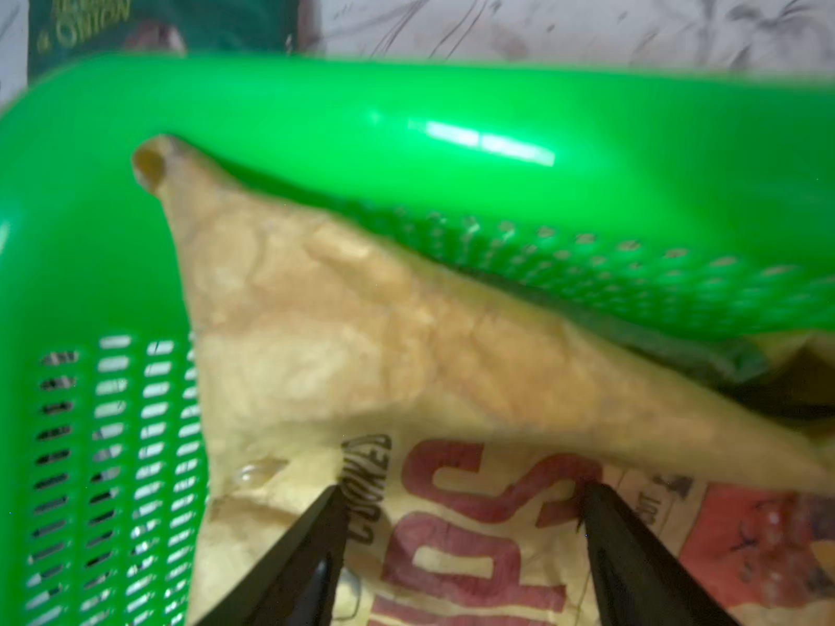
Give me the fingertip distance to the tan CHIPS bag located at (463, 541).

1.4 centimeters.

